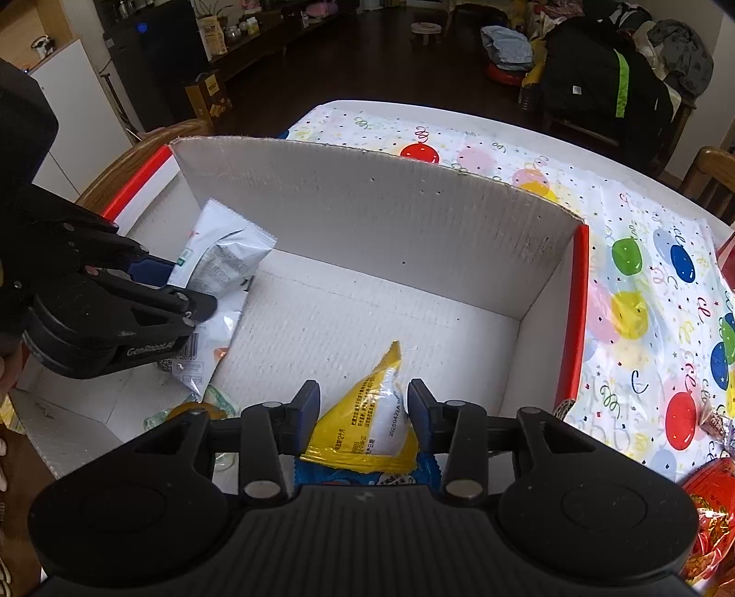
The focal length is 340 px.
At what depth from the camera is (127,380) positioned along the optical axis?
0.230 m

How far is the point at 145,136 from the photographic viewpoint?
160.0cm

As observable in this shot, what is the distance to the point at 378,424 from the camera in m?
0.129

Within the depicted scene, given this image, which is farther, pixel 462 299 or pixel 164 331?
pixel 462 299

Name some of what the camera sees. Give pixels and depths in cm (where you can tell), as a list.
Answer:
- blue packet [367, 478]
- tablecloth [643, 294]: 23.6 cm
- small wrapped snacks [210, 410]
- yellow packet [367, 427]: 12.9 cm

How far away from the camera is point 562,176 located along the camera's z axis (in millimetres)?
311

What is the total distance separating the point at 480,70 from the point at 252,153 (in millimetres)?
2573

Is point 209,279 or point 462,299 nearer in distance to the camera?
point 209,279

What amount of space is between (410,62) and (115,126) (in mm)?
2011

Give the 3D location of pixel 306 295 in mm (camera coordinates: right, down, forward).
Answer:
(-43, -9, 258)

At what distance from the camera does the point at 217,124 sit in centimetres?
175.8

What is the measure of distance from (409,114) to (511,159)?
0.461 feet

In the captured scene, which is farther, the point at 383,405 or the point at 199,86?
the point at 199,86

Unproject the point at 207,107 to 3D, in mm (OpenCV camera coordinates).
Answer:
(-933, -1192, 1658)

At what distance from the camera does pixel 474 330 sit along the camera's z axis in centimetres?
23.4

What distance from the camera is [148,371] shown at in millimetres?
235

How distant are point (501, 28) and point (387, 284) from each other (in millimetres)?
2485

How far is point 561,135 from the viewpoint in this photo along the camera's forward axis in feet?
4.826
